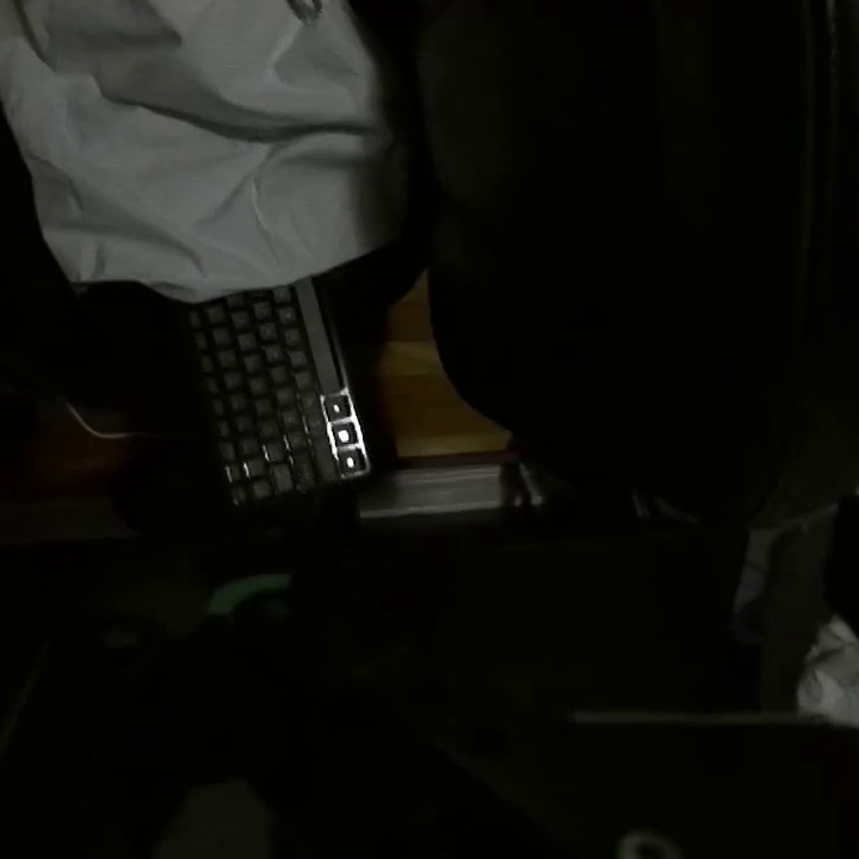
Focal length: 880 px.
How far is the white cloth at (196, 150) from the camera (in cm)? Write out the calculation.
Actual size: about 31.7 cm
Opposite edges: (23, 150), (403, 150)
Apparent size = 403 - 23 = 380 px
Depth = focal length * actual size / apparent size = 880 * 31.7 / 380 = 73.4 cm
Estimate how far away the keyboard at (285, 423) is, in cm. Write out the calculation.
Actual size: about 17.6 cm
Opposite edges: (256, 291), (302, 495)
Apparent size = sqrt((302 - 256)^2 + (495 - 291)^2) = 209 px
Depth = focal length * actual size / apparent size = 880 * 17.6 / 209 = 74.1 cm
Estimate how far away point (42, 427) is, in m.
1.406
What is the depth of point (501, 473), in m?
1.490
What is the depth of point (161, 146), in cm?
72.3
